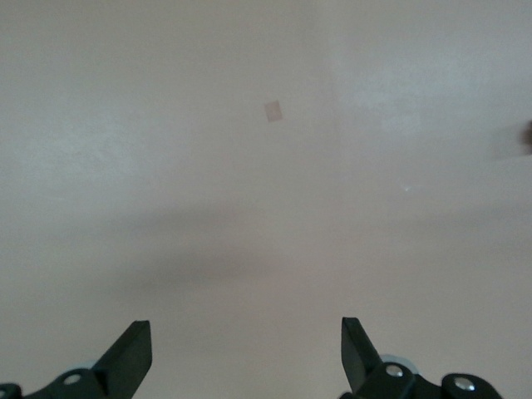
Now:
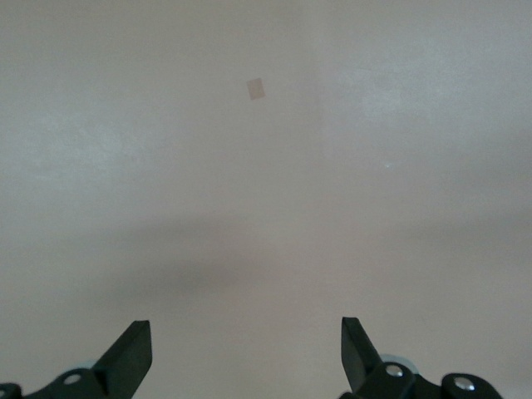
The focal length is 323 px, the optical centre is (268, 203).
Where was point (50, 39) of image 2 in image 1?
[67, 62]
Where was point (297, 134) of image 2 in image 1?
[315, 157]
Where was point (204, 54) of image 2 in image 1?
[221, 76]
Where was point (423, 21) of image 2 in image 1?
[445, 43]
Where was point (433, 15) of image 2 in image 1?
[455, 37]
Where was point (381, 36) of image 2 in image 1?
[402, 59]
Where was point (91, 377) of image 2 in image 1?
on the gripper
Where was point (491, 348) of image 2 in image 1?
[511, 372]
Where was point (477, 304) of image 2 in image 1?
[497, 328]
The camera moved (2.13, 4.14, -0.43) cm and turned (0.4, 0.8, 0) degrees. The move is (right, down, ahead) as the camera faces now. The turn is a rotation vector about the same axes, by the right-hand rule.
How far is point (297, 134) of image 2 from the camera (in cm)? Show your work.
Match in image 1: (315, 157)
Lens distortion: small
Without the rotation = (315, 157) rotated by (-0.4, -0.8, 0) degrees = (310, 159)
Parallax in y = 159 - 134 = 25 px
Pixels from centre = 159 - 203 = -44 px
Depth = (focal length * move down - pixels from centre * move ahead) / parallax = (323 * 4.14 - (-44) * (-0.43)) / 25 = (1337.22 - 18.92) / 25 = 1318.3 / 25 = 52.7 cm
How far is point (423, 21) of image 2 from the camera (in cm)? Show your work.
Match in image 1: (445, 43)
Lens distortion: small
Without the rotation = (445, 43) rotated by (-0.4, -0.8, 0) degrees = (439, 47)
Parallax in y = 47 - 21 = 26 px
Pixels from centre = 47 - 203 = -156 px
Depth = (focal length * move down - pixels from centre * move ahead) / parallax = (323 * 4.14 - (-156) * (-0.43)) / 26 = (1337.22 - 67.08) / 26 = 1270.14 / 26 = 48.9 cm
